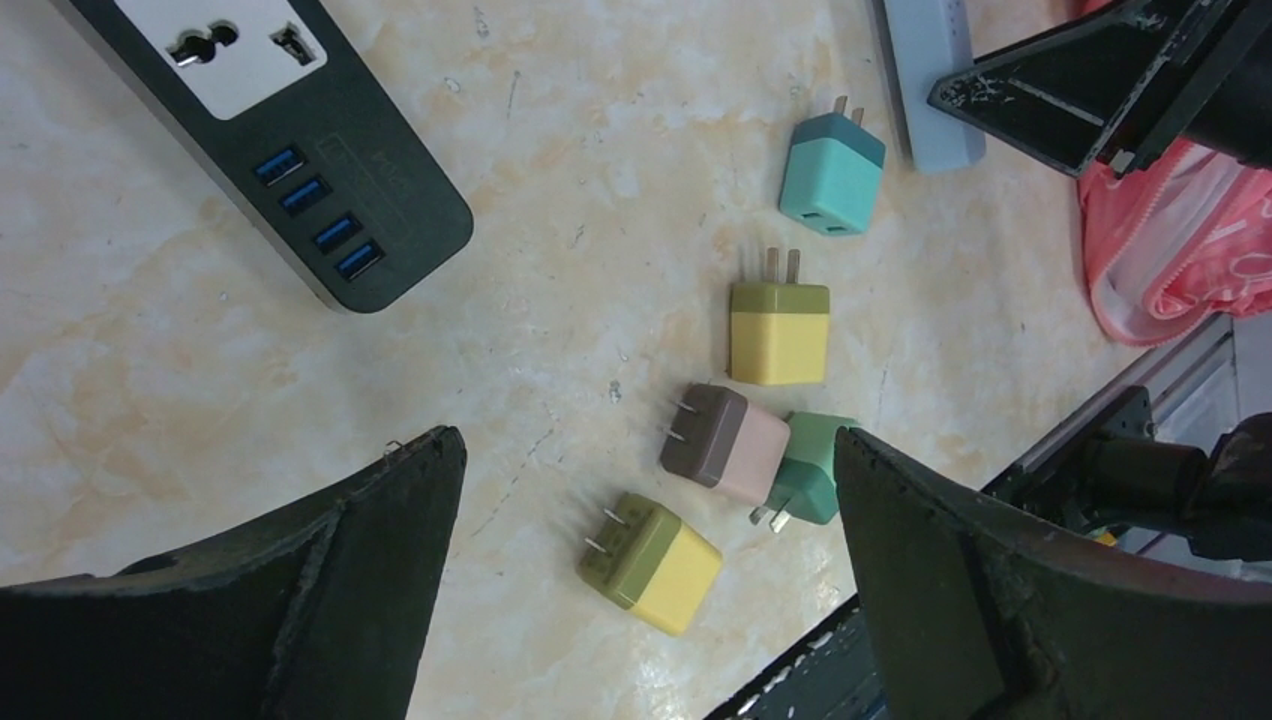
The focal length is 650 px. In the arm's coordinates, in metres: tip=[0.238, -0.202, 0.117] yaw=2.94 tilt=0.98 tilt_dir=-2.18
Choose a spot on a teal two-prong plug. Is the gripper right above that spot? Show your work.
Teal two-prong plug: at (801, 495)
Going straight down, the gripper lands at: (500, 412)
Offset right in the picture ≈ 0.122 m
Offset up in the picture ≈ -0.038 m
Picture right, in the arm's axes = (cos(yaw), sin(yaw)) = (cos(2.94), sin(2.94)) = (-0.980, 0.200)
Picture up, in the arm's axes = (-sin(yaw), cos(yaw)) = (-0.200, -0.980)
Move = offset right × picture right + offset up × picture up = 0.122 × (-0.980, 0.200) + (-0.038) × (-0.200, -0.980) = (-0.112, 0.062) m
Goal = tip + move = (0.238, -0.202) + (-0.112, 0.062) = (0.126, -0.140) m
Distance to move = √((-0.112)² + 0.062²) = 0.128 m
Lined up (within 0.02 m)? 0.128 ≥ 0.02, so no
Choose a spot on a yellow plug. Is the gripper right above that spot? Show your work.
Yellow plug: at (779, 311)
Going straight down, the gripper lands at: (500, 412)
Offset right in the picture ≈ 0.114 m
Offset up in the picture ≈ 0.041 m
Picture right, in the arm's axes = (cos(yaw), sin(yaw)) = (cos(2.94), sin(2.94)) = (-0.980, 0.200)
Picture up, in the arm's axes = (-sin(yaw), cos(yaw)) = (-0.200, -0.980)
Move = offset right × picture right + offset up × picture up = 0.114 × (-0.980, 0.200) + 0.041 × (-0.200, -0.980) = (-0.120, -0.017) m
Goal = tip + move = (0.238, -0.202) + (-0.120, -0.017) = (0.118, -0.219) m
Distance to move = √((-0.120)² + (-0.017)²) = 0.121 m
Lined up (within 0.02 m)? 0.121 ≥ 0.02, so no
